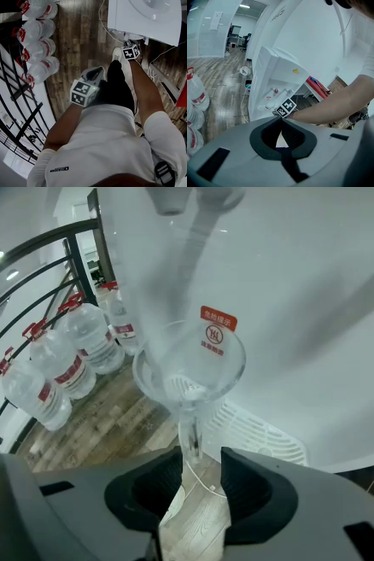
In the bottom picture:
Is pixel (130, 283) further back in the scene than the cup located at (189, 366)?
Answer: Nope
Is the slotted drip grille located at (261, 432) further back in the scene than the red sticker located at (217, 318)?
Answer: Yep
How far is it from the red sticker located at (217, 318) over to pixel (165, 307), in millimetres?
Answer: Around 50mm
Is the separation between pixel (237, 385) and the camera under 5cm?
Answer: Nope
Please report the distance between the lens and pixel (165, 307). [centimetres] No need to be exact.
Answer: Around 11cm
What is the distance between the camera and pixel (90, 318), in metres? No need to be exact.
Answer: Around 0.64m
